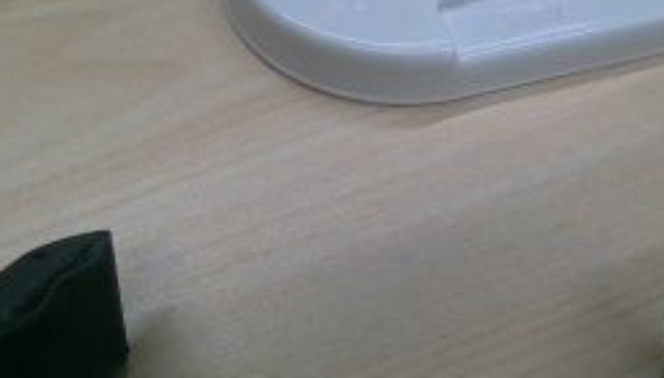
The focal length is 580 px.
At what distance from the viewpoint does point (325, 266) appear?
105 mm

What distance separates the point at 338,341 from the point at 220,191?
37mm

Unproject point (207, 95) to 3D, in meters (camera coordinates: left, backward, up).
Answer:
(0.026, -0.125, 0.020)

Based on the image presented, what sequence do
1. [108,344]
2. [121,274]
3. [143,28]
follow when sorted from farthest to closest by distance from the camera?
[143,28], [121,274], [108,344]

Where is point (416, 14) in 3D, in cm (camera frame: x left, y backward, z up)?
(-1.7, -11.8, 3.5)

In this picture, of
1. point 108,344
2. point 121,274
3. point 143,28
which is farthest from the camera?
point 143,28

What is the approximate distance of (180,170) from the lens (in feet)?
0.381

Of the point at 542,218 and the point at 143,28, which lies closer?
the point at 542,218

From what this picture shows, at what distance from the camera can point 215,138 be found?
4.71 inches

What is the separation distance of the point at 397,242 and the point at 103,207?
0.057 metres

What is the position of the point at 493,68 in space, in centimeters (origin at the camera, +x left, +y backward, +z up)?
(-3.2, -11.8, 2.4)

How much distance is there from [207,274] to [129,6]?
71 millimetres

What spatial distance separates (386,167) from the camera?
11.5 cm

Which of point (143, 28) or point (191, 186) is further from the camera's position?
point (143, 28)

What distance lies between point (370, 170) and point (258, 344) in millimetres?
40

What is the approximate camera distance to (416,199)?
0.111 metres

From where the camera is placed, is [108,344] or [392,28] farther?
[392,28]

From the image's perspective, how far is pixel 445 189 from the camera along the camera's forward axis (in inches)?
4.41

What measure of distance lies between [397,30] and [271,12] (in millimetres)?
26

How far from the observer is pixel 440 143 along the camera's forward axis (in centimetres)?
11.7

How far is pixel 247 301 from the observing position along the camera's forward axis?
0.102 m

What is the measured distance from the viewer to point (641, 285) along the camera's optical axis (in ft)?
0.332
